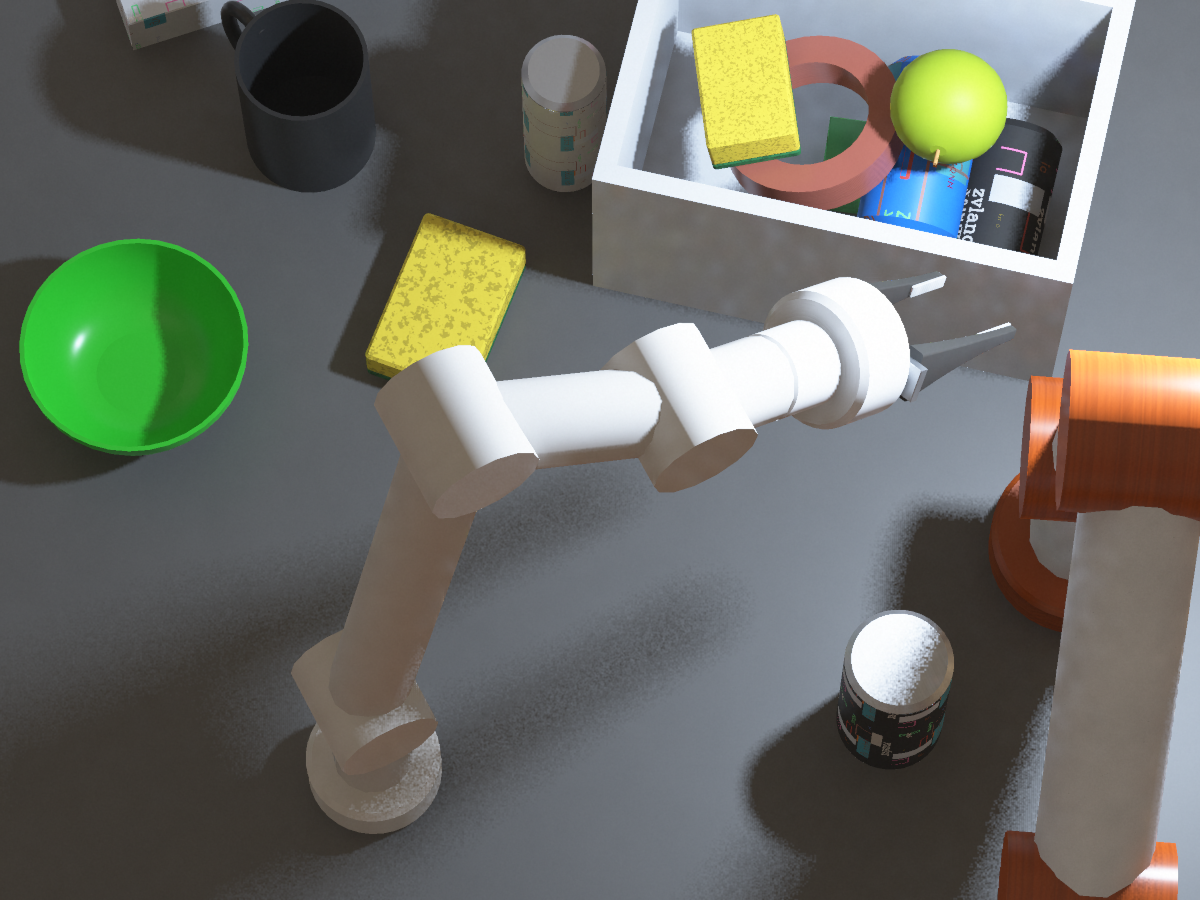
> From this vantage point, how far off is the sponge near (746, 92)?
3.12 m
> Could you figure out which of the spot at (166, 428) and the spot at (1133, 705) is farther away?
the spot at (166, 428)
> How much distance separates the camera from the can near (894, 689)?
3.01 m
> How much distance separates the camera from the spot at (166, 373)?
3.21 m
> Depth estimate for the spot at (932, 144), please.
3.09 m
